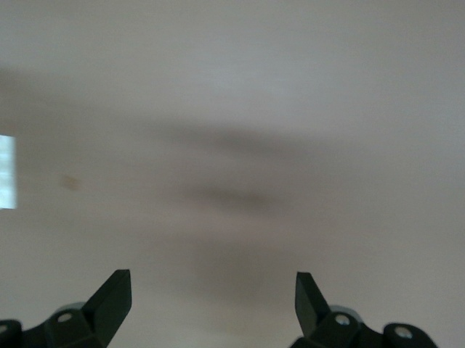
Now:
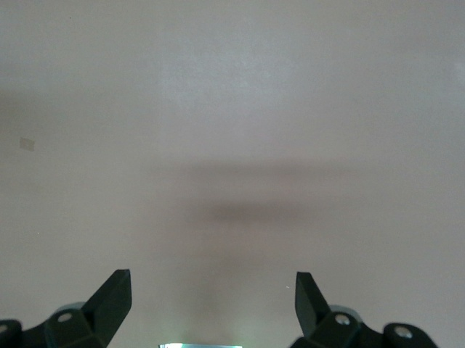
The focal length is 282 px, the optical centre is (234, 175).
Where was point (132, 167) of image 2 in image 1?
[197, 226]
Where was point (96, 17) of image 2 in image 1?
[184, 47]
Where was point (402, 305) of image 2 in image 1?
out of view
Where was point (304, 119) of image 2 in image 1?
[411, 202]
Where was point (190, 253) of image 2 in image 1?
[246, 327]
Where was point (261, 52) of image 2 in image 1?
[378, 119]
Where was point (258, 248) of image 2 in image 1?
hidden
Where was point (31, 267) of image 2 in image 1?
hidden
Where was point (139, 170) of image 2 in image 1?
[204, 230]
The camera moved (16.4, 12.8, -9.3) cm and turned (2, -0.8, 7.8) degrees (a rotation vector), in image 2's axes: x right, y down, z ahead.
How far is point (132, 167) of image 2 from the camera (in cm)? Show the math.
Match in image 1: (197, 226)
Lens distortion: small
With the camera's turn undone = (197, 226) rotated by (-2, 0.8, -7.8) degrees = (209, 240)
Shift in x = 209 − 132 = 77 px
Pixels from centre = 209 − 234 = -25 px
Depth = (focal length × move right − pixels from centre × move ahead) / shift = (282 × 16.4 − (-25) × (-9.3)) / 77 = (4624.8 − 232.5) / 77 = 4392.3 / 77 = 57.0 cm
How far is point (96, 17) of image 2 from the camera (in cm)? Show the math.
Match in image 1: (184, 47)
Lens distortion: small
With the camera's turn undone = (184, 47) rotated by (-2, 0.8, -7.8) degrees = (173, 67)
Shift in x = 173 − 96 = 77 px
Pixels from centre = 173 − 234 = -61 px
Depth = (focal length × move right − pixels from centre × move ahead) / shift = (282 × 16.4 − (-61) × (-9.3)) / 77 = (4624.8 − 567.3) / 77 = 4057.5 / 77 = 52.7 cm
